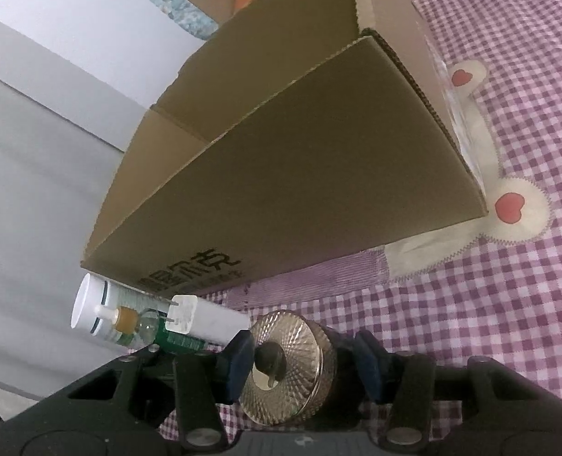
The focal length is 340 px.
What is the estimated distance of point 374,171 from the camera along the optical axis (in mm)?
130

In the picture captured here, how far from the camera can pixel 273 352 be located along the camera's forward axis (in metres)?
0.131

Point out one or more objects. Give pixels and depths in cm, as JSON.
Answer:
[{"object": "small bottle", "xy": [146, 322], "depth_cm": 23.9}]

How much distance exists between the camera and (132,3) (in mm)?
1049

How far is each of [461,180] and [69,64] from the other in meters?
1.125

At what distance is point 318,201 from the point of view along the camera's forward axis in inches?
6.00

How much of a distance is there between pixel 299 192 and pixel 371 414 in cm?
10.0

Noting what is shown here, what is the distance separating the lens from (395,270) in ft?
0.555

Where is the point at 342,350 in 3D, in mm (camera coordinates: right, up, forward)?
(23, -47, 125)

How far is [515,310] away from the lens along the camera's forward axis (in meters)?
0.115

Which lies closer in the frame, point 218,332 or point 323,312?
point 323,312

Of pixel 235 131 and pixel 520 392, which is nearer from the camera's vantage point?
pixel 520 392

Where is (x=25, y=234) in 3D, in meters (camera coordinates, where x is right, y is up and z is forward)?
(-0.858, -0.002, 0.920)

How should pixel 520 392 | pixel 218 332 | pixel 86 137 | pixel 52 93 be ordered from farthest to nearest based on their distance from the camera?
pixel 86 137 → pixel 52 93 → pixel 218 332 → pixel 520 392

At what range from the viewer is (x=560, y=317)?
0.098 m

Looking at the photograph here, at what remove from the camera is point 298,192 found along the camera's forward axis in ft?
0.486

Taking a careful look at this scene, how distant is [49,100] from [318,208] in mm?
1240

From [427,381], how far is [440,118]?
3.34 inches
